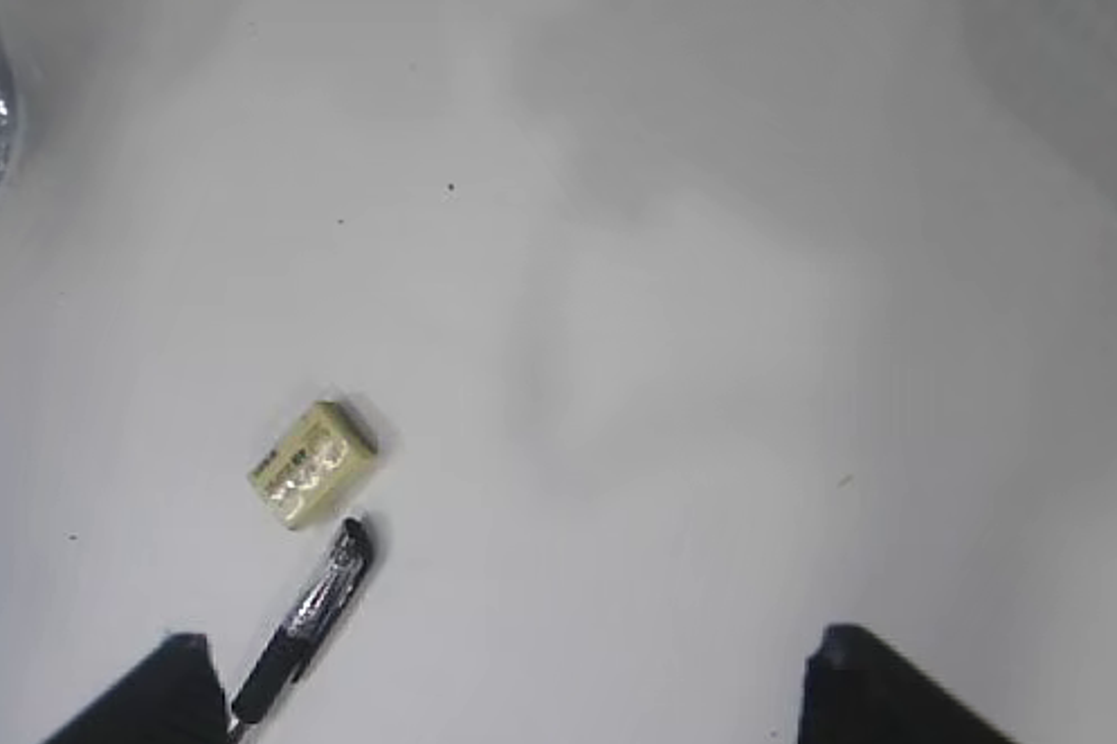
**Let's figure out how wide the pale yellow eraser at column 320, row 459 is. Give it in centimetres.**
3.4 centimetres.

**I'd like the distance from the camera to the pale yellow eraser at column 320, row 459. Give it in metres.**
0.311 metres.

